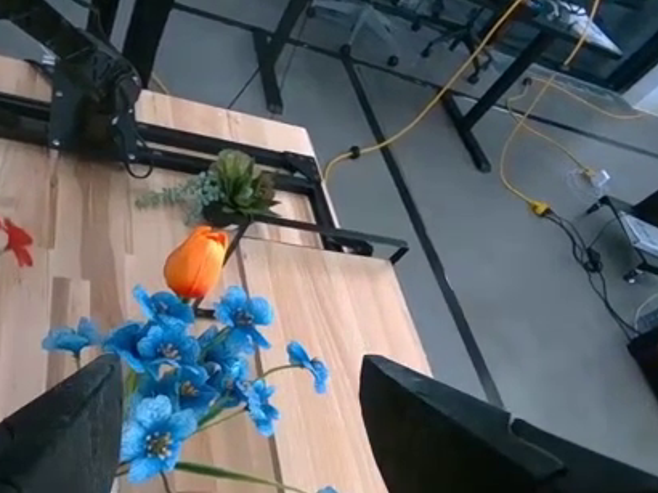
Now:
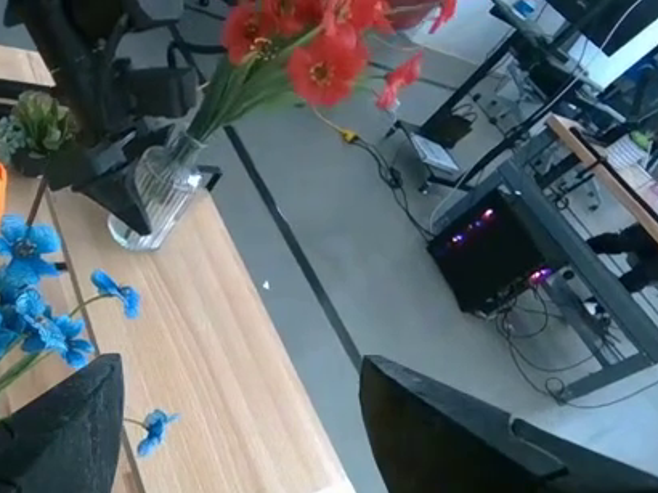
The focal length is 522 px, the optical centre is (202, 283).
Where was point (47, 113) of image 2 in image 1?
[243, 172]
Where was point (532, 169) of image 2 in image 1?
out of view
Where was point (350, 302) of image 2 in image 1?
[521, 393]
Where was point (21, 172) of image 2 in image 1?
[210, 222]
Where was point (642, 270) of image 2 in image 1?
out of view
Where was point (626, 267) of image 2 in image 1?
out of view
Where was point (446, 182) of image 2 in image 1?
out of view
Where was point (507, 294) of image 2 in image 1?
out of view
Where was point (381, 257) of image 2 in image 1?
[565, 348]
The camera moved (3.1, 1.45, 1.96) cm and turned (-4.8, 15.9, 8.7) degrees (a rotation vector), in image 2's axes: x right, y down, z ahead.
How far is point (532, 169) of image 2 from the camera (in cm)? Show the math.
Same point in image 1: out of view, so can't triangulate
Estimated depth: about 280.0 cm
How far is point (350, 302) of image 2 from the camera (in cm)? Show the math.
Same point in image 1: (521, 393)
Lens distortion: small
Without the rotation = (521, 393) rotated by (4.8, -15.9, -8.7) degrees = (353, 305)
Shift in x = 353 - 350 = 3 px, too small to triangulate
Estimated depth: about 237.0 cm
